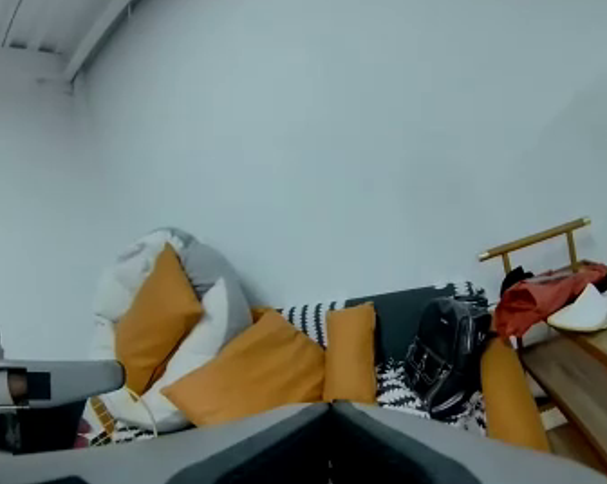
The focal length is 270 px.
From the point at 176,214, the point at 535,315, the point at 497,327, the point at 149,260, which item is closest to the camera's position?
the point at 535,315

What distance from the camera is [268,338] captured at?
2.936 feet

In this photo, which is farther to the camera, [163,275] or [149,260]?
[149,260]

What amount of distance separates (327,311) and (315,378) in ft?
0.83

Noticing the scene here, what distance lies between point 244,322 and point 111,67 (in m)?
1.96

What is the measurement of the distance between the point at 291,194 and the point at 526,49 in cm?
99.2

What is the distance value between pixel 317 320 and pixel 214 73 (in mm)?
1207

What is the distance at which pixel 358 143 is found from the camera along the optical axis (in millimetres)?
941

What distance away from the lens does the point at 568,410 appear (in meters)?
0.37

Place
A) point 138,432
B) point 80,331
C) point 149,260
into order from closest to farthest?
point 138,432, point 149,260, point 80,331

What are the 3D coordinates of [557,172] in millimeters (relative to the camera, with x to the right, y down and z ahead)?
(797, -243, 655)

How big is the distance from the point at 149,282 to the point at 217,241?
0.39m

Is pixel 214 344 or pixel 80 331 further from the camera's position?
pixel 80 331

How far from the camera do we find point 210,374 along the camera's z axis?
0.73 m

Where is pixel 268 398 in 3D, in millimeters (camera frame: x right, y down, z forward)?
(-108, 444, 709)

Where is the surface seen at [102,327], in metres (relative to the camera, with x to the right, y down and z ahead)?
(-0.922, 0.368, 1.072)

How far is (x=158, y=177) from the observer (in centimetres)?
142.1

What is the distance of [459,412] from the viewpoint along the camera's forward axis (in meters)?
0.55

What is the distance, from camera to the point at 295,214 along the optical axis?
3.573 ft

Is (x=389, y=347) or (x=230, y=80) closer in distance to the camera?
(x=389, y=347)

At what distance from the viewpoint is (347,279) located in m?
1.03

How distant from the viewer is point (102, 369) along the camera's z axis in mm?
179

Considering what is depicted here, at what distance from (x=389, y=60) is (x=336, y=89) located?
8.39 inches
